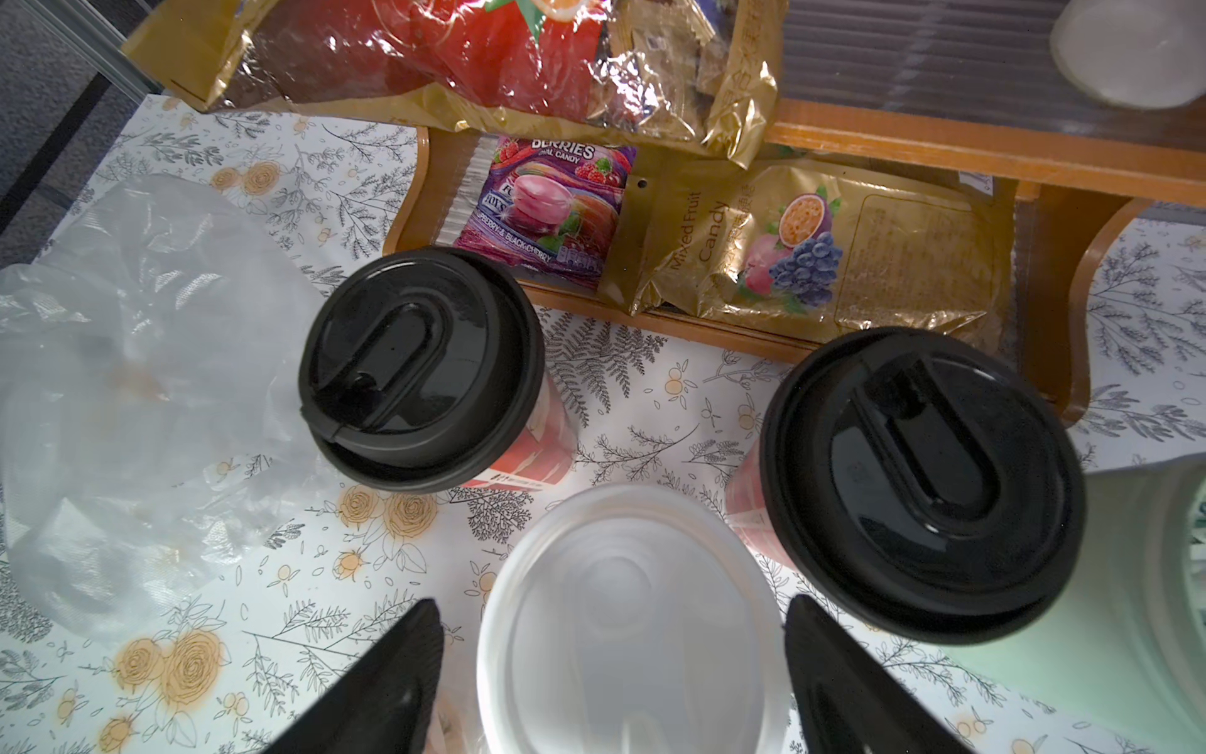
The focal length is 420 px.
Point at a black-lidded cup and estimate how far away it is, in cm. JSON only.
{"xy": [906, 485], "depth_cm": 11.6}
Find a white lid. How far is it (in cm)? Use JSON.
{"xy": [630, 648], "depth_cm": 11.1}
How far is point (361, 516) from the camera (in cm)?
31.1
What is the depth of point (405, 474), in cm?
14.6
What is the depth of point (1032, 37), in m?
0.193
